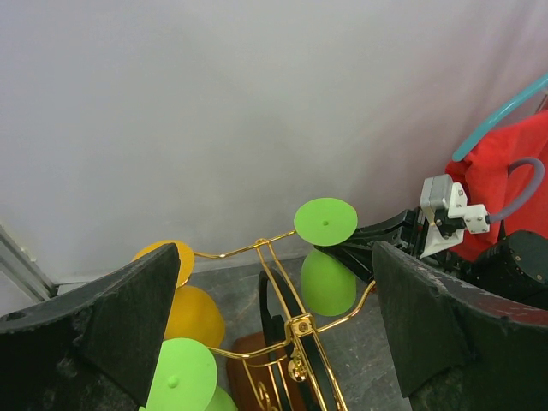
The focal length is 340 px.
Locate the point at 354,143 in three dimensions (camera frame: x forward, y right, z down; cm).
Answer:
(51.7, 11.6, -9.5)

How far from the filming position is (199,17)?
361mm

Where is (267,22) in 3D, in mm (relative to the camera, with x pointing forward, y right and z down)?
(376, -13, -206)

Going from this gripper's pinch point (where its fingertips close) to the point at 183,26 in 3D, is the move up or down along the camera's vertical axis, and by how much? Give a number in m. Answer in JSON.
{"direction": "up", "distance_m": 0.216}

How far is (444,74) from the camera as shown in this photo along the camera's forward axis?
0.460 metres

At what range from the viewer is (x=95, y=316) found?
81mm

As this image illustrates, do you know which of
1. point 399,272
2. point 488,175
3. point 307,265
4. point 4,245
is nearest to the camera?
point 399,272

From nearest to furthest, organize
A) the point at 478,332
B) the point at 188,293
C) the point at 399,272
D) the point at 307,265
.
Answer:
the point at 478,332 < the point at 399,272 < the point at 188,293 < the point at 307,265

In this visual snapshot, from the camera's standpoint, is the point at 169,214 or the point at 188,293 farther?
the point at 169,214

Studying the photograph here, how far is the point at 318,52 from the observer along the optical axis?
41.0 cm

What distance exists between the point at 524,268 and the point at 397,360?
248mm

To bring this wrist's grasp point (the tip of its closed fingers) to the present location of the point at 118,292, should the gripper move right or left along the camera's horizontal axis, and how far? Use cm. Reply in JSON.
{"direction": "left", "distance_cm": 4.3}

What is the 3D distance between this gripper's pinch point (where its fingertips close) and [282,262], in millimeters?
539

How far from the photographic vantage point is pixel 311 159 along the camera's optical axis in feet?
1.728

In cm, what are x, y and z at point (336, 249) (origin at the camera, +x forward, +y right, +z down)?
(41.2, 7.1, 5.5)

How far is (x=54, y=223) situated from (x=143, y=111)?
0.272 m

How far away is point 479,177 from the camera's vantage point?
1.218ft

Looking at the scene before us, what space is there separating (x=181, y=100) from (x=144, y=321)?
0.370 metres

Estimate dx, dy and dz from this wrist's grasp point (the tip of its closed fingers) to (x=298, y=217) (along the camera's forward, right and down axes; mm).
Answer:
(263, 26, -4)

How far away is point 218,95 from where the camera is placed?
42.9 centimetres

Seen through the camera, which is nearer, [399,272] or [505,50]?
[399,272]

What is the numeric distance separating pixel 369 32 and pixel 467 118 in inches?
9.18

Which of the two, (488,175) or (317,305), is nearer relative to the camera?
(488,175)

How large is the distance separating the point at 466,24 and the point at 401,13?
0.093 metres

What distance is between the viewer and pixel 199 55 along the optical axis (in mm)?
390

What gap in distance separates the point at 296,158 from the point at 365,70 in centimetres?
15.9

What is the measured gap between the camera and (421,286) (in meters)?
0.098
